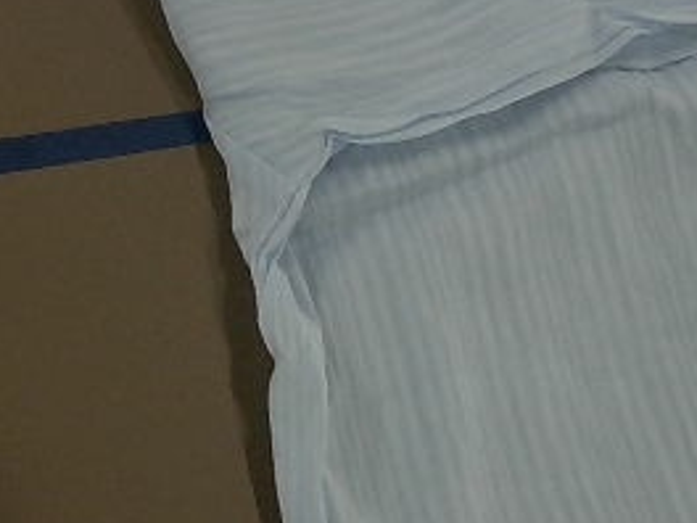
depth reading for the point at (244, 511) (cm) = 31.6
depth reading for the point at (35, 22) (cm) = 34.4
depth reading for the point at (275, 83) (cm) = 34.4
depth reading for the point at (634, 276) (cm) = 34.9
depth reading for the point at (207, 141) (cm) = 34.2
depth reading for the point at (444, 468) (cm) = 32.5
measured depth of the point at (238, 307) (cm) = 33.1
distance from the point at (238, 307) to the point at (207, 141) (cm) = 4.8
